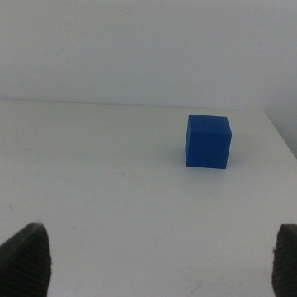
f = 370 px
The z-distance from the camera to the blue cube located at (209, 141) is 45.0 centimetres.
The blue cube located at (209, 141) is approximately 5.3 centimetres in width.
